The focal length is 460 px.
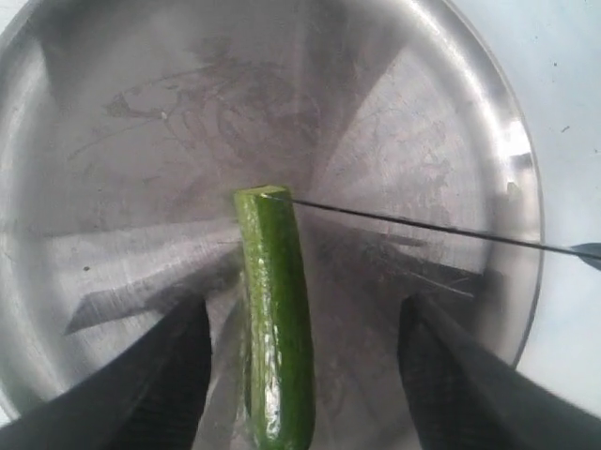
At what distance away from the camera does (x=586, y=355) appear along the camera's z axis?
265 mm

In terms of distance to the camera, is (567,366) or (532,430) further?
(567,366)

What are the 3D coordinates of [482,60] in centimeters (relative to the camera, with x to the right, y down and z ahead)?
(10.2, -8.1, 26.0)

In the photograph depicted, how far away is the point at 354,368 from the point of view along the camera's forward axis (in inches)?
8.42

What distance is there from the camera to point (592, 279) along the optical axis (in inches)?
10.78

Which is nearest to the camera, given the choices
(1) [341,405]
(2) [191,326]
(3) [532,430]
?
(3) [532,430]

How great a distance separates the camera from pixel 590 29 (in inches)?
11.82

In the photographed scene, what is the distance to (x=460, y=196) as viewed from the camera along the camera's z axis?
245 mm

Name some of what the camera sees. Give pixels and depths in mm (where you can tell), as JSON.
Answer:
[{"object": "round steel plate", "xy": [142, 141], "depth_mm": 194}, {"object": "dark green vegetable", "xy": [277, 310]}]

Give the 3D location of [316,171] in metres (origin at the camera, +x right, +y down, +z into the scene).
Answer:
(0.009, -0.016, 0.220)

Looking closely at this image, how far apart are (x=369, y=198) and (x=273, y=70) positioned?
77 mm

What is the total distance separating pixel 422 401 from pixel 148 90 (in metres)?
0.161

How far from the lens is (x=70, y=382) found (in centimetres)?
17.3

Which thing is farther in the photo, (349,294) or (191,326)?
(349,294)

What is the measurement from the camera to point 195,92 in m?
0.205

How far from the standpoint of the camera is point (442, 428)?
0.287 ft

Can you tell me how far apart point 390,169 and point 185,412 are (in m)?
0.163

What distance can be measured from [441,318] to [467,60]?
19.2 cm
